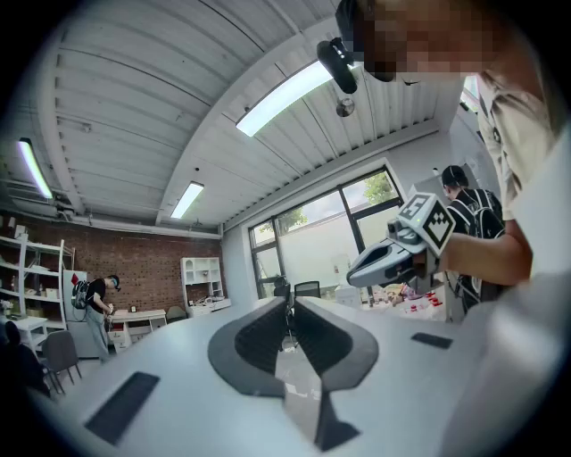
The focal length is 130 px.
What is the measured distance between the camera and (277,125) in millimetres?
1355

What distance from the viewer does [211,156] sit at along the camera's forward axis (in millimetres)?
1531

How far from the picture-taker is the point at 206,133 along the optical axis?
119.4 centimetres

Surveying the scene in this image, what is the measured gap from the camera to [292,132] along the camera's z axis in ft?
4.910

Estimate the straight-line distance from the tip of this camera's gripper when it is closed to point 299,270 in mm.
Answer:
2811

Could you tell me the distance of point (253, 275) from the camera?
331.0 centimetres

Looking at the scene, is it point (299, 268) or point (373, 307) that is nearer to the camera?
point (373, 307)

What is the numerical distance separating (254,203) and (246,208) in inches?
11.62

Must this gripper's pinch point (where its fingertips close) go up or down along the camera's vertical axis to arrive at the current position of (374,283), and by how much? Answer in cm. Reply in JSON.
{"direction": "down", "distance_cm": 2.8}

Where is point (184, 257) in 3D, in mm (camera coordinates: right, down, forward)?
(-2629, 649, 2883)

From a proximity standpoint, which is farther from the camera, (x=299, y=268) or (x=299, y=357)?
(x=299, y=268)

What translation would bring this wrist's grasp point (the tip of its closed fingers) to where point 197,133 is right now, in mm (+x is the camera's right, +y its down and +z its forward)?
(-951, -1075, 951)

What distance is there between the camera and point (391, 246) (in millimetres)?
195

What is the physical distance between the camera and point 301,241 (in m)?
2.852

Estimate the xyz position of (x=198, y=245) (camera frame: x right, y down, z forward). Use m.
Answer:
(-2.475, 0.364, 3.306)

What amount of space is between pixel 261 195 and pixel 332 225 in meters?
1.586

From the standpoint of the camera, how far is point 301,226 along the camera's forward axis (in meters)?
2.890

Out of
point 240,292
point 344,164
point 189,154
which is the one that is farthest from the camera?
point 240,292

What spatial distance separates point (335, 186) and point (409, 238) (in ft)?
8.501

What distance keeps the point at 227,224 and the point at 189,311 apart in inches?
94.24

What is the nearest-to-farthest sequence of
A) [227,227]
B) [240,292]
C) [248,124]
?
[248,124], [240,292], [227,227]

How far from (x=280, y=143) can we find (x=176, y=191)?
1.943 metres

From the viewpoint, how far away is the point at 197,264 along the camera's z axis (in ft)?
9.598

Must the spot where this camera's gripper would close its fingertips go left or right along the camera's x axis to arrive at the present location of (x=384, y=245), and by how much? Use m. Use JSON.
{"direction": "right", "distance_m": 0.164}

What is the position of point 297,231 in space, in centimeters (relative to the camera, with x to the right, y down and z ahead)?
(19.3, -0.2, 292.0)

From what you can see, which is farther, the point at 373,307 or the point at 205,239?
the point at 205,239

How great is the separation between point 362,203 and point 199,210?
3.390m
